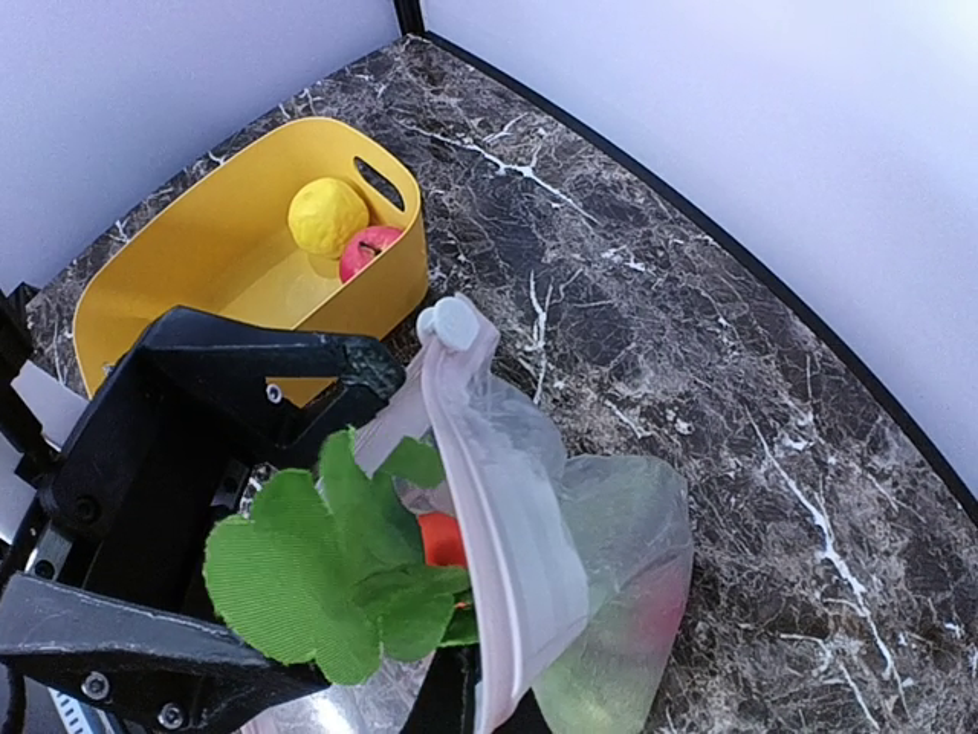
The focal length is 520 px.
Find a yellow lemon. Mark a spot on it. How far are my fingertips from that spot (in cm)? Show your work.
Where the fingertips would meet: at (476, 633), depth ≈ 9.4 cm
Yellow lemon: at (327, 213), depth ≈ 44.5 cm
Forward = object depth − fingertip depth = 44.5 − 9.4 = 35.1 cm
Right of the fingertips ≈ -13.3 cm
Down from the fingertips ≈ -19.1 cm
Straight-line distance = √(forward² + right² + down²) = √(35.1² + (-13.3)² + (-19.1)²) = 42.1 cm
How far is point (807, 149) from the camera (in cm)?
34.6
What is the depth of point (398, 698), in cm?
34.0
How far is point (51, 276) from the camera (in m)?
0.592
